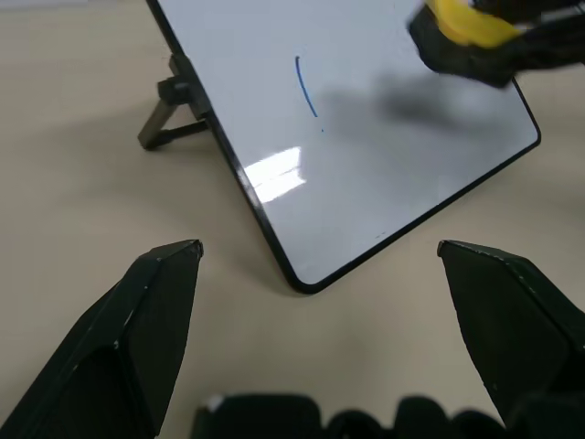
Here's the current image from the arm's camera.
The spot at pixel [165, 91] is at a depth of 16.8 cm.
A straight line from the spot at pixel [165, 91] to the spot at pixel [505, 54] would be 16.4 cm long.
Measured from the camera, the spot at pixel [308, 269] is 18.2 cm away.
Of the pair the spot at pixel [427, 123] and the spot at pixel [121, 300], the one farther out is the spot at pixel [427, 123].
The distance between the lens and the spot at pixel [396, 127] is 23.2 cm.
